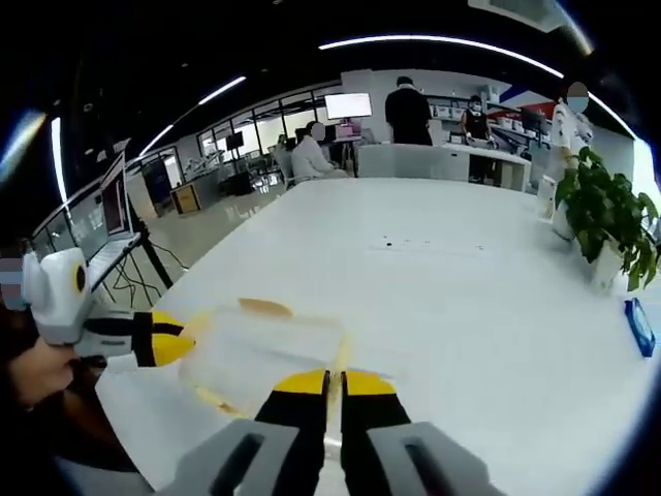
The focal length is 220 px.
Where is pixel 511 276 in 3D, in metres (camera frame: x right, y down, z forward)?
(0.338, 0.027, 0.303)

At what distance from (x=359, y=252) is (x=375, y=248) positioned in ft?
0.11

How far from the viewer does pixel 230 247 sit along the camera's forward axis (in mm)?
555

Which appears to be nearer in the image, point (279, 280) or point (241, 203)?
point (279, 280)

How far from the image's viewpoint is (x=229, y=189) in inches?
151.83

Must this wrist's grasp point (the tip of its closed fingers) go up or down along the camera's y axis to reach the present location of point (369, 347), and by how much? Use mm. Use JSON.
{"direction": "down", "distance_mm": 54}

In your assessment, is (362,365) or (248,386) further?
(362,365)

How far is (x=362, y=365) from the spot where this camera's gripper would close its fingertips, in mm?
133

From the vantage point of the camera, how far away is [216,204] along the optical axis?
3576 mm

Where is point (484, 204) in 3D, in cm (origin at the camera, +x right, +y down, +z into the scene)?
(52.3, -19.8, 58.8)

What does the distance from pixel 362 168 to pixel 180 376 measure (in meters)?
1.01

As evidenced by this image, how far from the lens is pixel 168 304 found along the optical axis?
0.38m

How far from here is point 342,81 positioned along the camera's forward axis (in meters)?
3.20

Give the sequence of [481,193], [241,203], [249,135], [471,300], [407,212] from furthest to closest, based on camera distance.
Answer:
[249,135] > [241,203] > [481,193] > [407,212] > [471,300]

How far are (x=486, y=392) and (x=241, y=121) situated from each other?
19.163 feet

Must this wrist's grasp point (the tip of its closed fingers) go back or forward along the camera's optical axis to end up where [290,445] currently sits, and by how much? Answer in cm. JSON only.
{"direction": "back", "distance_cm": 8.1}

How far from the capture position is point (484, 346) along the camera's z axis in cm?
21.6

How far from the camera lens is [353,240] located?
1.590ft

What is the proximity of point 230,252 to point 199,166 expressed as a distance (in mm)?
4354

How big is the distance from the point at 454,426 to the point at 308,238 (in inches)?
18.78

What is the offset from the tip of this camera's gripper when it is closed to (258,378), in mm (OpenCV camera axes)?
(-86, 64, 61)

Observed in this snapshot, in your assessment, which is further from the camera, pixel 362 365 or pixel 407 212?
pixel 407 212

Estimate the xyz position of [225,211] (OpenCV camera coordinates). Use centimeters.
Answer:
(-167.7, -79.6, 305.0)

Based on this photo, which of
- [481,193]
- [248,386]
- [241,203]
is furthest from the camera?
[241,203]

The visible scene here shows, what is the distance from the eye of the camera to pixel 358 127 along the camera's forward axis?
2326 mm

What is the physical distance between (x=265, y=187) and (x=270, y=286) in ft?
13.04

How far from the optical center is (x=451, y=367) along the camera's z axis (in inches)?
8.20
